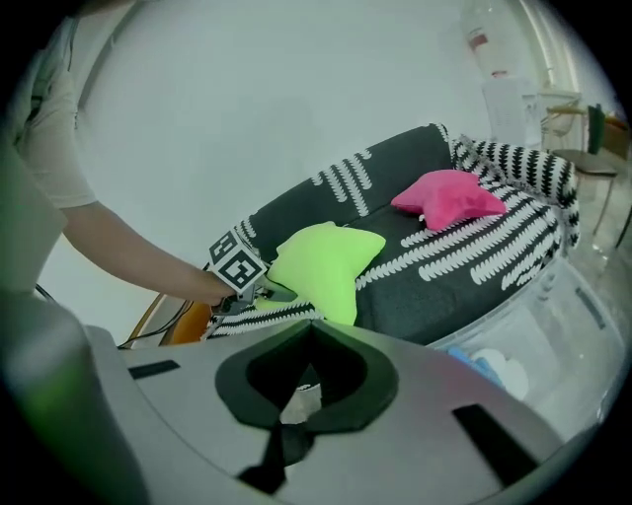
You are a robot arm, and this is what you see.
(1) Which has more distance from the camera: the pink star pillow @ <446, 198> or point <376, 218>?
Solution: Point <376, 218> is farther.
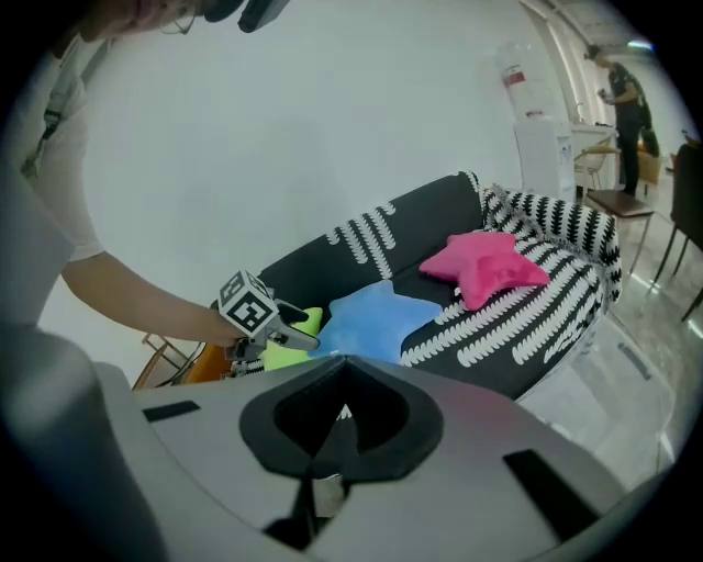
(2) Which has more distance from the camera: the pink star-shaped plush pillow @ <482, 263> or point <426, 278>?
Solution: Point <426, 278> is farther.
